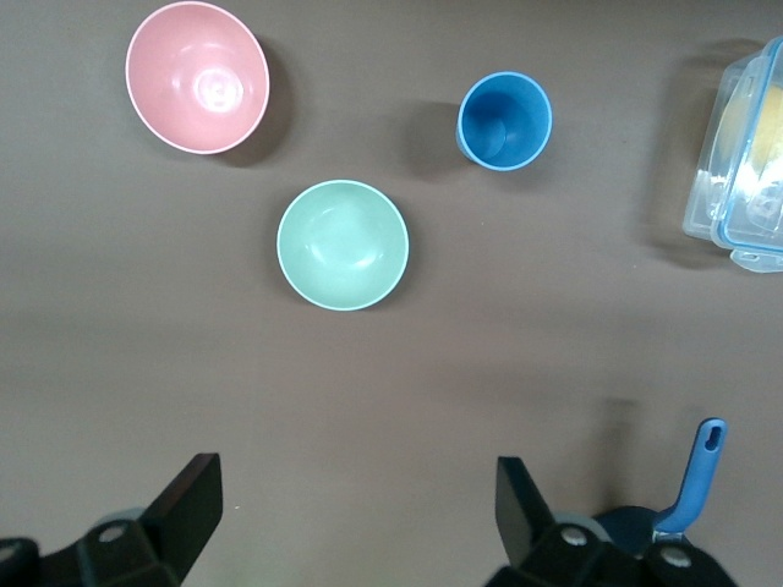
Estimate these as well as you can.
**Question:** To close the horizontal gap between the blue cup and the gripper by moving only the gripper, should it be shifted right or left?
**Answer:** right

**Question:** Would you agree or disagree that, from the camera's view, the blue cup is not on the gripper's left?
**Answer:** agree

